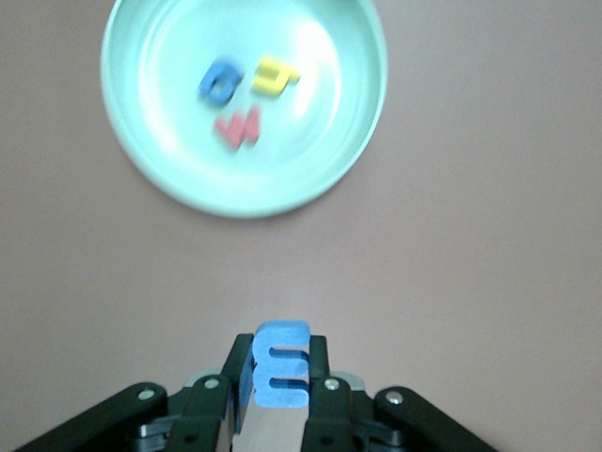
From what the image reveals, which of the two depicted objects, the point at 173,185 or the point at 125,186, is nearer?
the point at 173,185

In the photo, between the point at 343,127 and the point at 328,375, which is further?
the point at 343,127

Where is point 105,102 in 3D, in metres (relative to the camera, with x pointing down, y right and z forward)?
(-0.098, -0.152, 0.277)

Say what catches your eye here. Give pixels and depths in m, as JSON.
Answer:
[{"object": "green plate", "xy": [362, 141], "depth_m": 0.266}]

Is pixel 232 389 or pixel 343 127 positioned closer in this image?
pixel 232 389

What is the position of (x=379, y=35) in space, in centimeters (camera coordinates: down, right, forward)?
(-13.8, 5.4, 25.7)

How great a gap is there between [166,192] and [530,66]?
31.1 cm

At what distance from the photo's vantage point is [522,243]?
31.0 centimetres

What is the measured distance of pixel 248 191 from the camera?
27.9cm

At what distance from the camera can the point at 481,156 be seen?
30.1 cm

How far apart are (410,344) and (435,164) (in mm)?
153

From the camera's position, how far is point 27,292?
0.939 feet

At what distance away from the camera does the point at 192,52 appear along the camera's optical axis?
273 mm

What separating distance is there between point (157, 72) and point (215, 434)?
10.43 inches

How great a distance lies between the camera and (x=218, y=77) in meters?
0.271

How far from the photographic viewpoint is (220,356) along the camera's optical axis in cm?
30.2

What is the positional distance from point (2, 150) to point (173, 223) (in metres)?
0.138

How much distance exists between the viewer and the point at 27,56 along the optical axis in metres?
0.270
